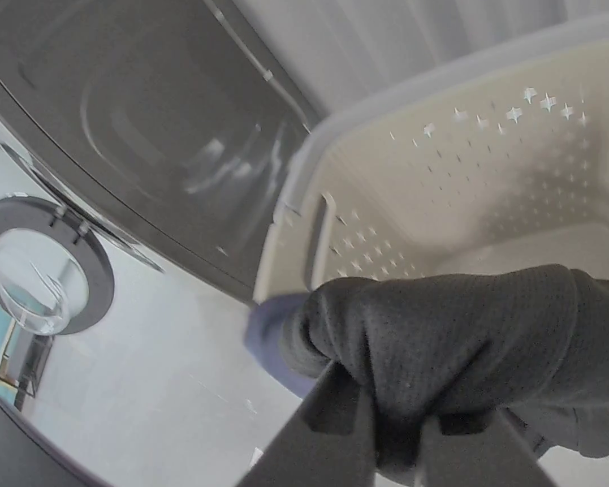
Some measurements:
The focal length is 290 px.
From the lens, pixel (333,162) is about 334 mm away.
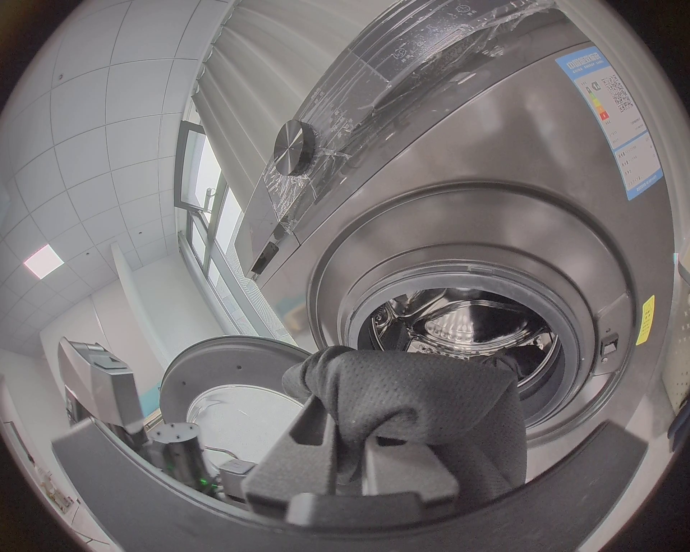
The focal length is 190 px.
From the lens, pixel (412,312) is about 555 mm away.
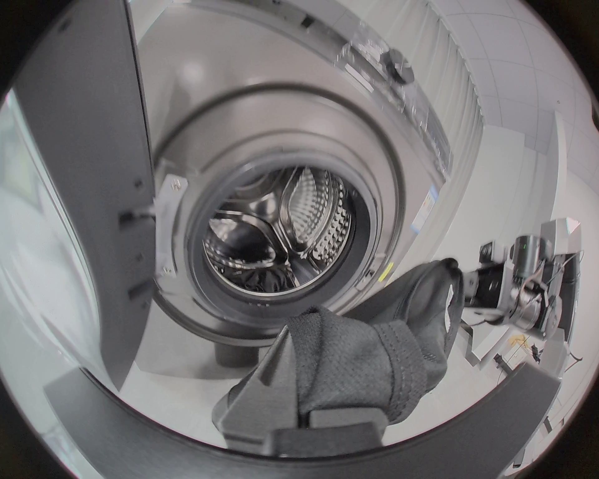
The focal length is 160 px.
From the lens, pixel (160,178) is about 133 mm away.
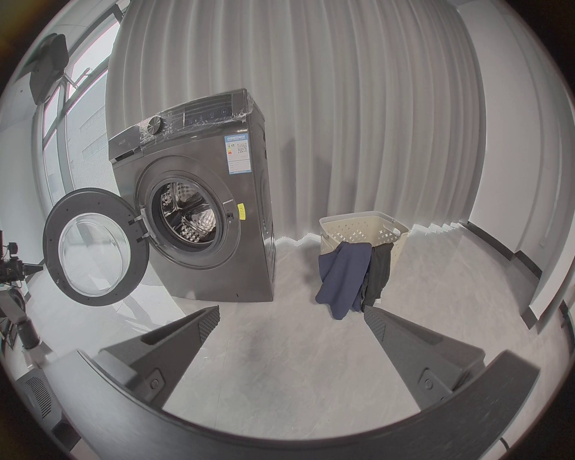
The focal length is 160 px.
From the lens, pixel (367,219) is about 780 mm away.
